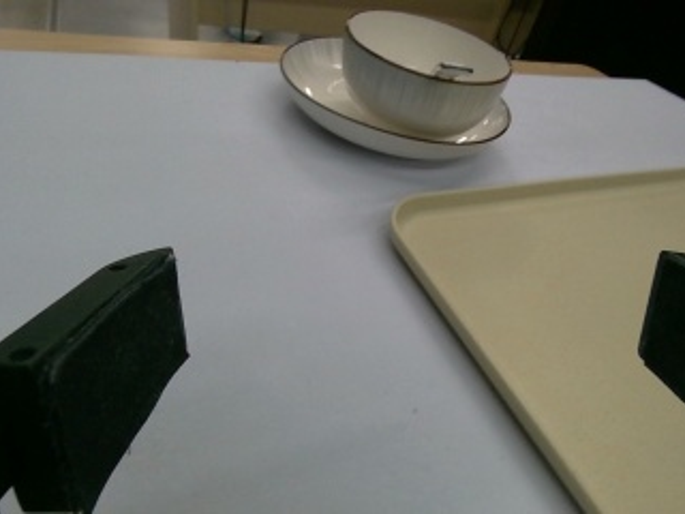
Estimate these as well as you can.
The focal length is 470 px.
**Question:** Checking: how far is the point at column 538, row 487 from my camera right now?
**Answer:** 6.7 inches

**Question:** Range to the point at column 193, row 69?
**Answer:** 14.7 inches

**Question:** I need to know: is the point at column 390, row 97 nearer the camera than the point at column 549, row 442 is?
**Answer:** nope

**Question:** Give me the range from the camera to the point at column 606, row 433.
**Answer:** 7.5 inches

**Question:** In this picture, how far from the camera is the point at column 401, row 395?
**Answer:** 7.4 inches

